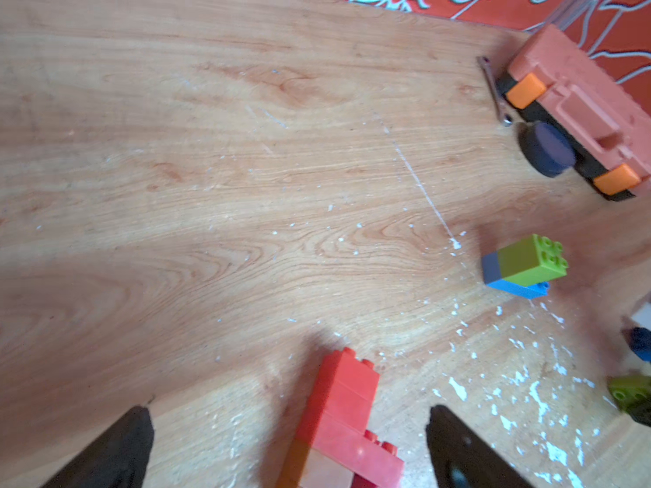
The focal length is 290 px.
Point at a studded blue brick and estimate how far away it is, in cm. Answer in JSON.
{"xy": [532, 292], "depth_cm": 30.7}
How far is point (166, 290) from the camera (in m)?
0.208
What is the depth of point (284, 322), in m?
0.227
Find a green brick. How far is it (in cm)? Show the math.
Location: (532, 261)
Opposite edges: (525, 238), (538, 282)
Span in the image = √((538 - 525)² + (282 - 238)²) = 46 px
Actual span ≈ 4.1 cm
Distance from the camera = focal length × actual span / span in the image = 290 × 4.1 / 46 = 25.8 cm
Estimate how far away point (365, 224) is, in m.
0.288
